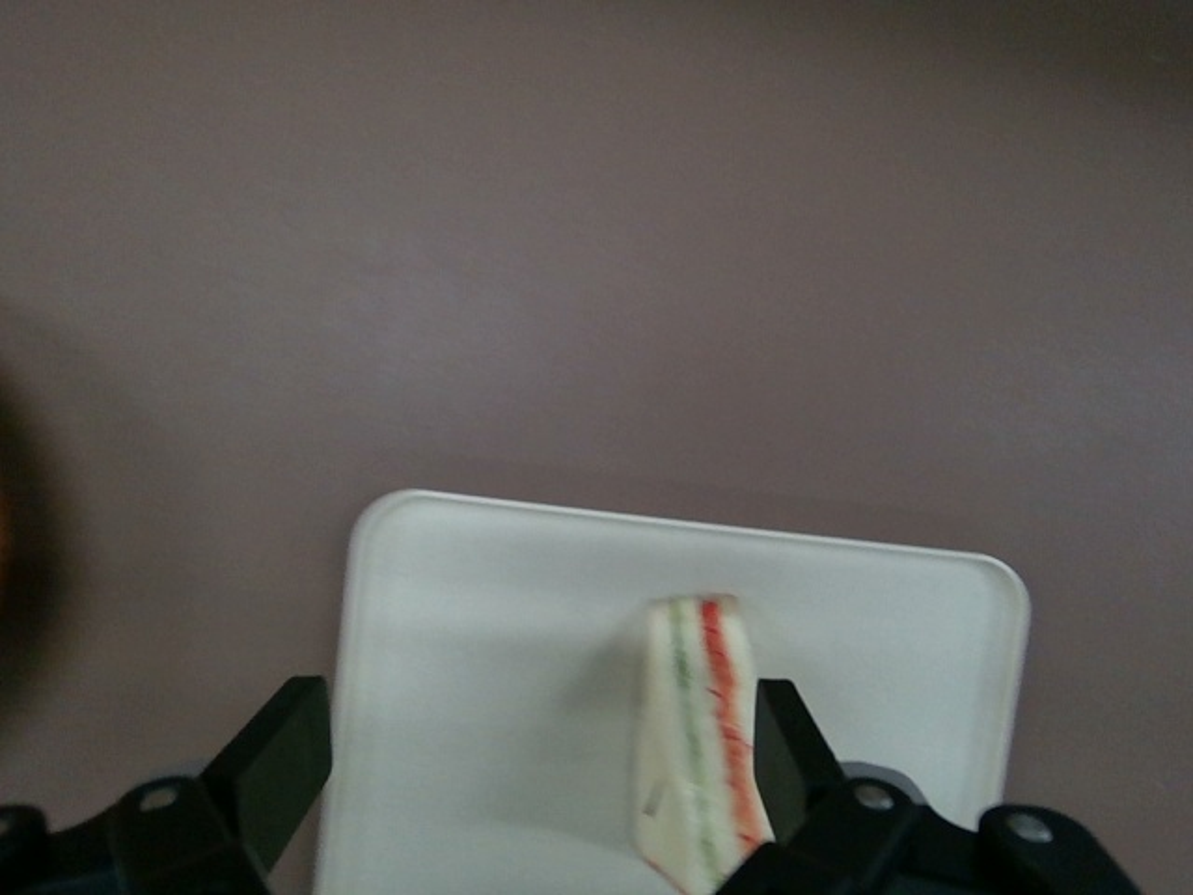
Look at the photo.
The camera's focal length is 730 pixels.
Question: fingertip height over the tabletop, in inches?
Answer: The tips are 9.2 inches up.

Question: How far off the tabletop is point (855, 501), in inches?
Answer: It's 0.0 inches up.

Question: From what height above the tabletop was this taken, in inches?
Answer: It's 15.6 inches up.

